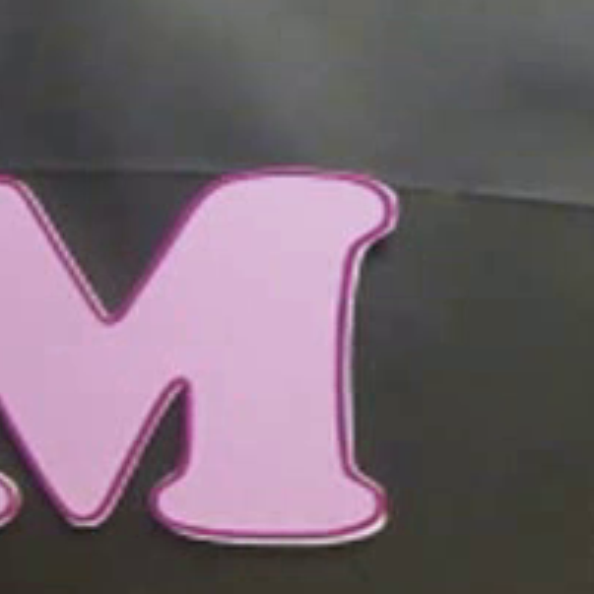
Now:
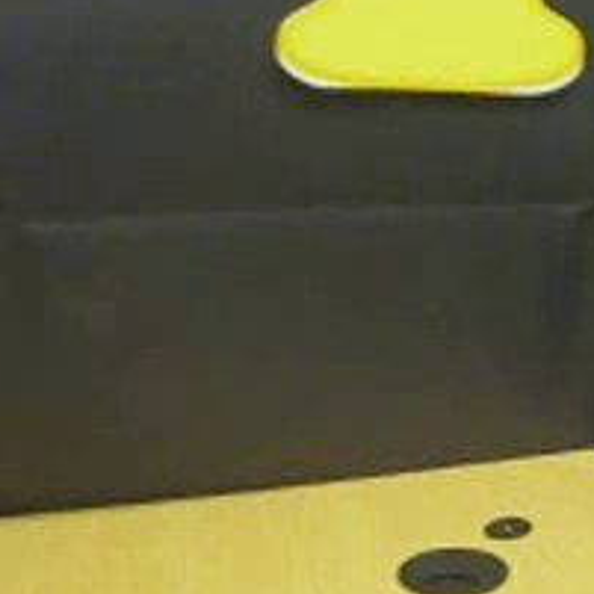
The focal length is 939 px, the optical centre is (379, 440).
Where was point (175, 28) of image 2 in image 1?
[541, 506]
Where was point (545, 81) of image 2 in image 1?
out of view
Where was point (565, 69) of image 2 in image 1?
out of view
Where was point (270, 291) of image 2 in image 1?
out of view
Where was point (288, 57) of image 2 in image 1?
out of view
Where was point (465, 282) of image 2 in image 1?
out of view
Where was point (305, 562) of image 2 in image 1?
out of view
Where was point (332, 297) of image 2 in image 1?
out of view
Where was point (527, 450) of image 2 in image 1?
out of view
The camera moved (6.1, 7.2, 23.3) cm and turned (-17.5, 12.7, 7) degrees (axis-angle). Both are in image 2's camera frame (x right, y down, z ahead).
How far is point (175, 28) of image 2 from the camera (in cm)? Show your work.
Same point in image 1: (541, 506)
Lens distortion: too large to triangulate
Estimated depth ≈ 40.1 cm
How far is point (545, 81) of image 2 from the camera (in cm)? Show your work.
Same point in image 1: out of view, so can't triangulate
Estimated depth ≈ 46.5 cm
